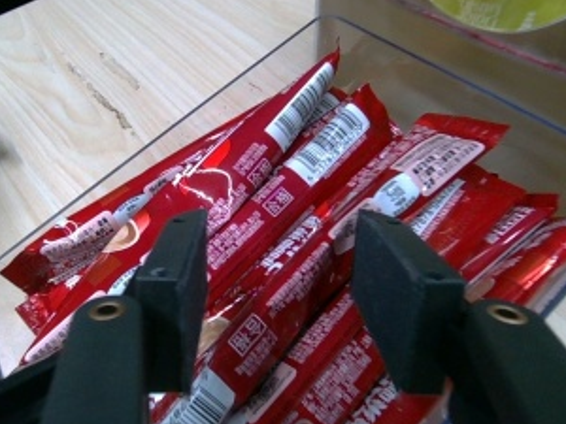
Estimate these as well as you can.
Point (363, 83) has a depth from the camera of 0.171 m.
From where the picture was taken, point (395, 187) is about 0.116 m away.
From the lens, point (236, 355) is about 0.096 m away.
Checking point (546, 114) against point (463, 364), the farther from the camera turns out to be point (546, 114).
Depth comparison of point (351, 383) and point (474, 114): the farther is point (474, 114).
